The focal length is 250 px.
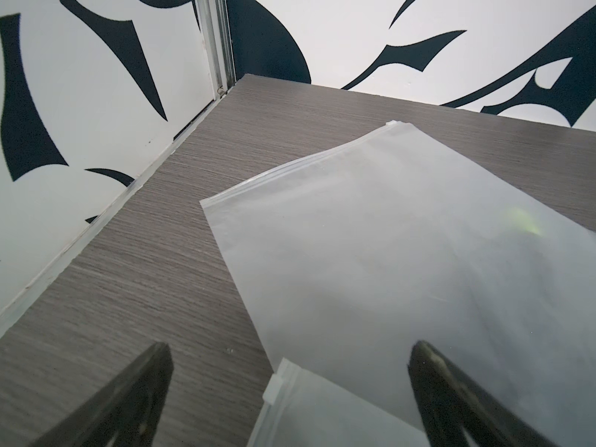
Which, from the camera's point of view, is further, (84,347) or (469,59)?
(469,59)

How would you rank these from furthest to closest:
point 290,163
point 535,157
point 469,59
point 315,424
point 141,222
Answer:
point 469,59, point 535,157, point 290,163, point 141,222, point 315,424

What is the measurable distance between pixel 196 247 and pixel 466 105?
419 millimetres

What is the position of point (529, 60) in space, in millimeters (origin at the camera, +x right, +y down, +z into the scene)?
(294, -195, 327)

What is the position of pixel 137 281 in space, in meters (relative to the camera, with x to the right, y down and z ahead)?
(-0.115, 0.038, 0.175)

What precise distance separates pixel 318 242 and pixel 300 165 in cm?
9.5

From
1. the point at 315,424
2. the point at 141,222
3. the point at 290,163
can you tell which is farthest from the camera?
the point at 290,163

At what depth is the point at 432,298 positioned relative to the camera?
177mm

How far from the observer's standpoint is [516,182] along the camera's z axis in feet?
0.876

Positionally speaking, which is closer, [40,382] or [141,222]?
[40,382]

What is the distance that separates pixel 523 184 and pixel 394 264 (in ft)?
0.608

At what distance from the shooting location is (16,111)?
0.601ft

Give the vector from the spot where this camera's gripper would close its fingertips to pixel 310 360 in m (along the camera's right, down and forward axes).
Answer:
(0.012, 0.027, 0.053)

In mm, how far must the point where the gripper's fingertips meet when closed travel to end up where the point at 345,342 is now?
72

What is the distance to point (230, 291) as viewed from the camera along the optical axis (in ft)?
0.569

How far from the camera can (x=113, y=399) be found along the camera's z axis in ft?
0.218

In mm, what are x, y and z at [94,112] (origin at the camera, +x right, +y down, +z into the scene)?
(-208, -106, 241)

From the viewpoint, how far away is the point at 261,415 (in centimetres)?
13.3

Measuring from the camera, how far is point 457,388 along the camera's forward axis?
0.075 m

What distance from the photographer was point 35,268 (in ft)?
0.731

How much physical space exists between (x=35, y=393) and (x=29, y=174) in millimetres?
167

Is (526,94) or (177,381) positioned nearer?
(177,381)

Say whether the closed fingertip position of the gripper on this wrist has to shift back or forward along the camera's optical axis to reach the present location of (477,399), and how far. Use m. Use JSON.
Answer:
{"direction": "back", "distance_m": 0.026}

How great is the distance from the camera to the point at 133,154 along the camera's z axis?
297 mm

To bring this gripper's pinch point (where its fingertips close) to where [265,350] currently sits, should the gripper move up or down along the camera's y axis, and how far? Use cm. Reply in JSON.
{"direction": "down", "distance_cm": 2.4}

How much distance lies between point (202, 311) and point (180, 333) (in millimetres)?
17

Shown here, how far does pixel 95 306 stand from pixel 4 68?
179mm
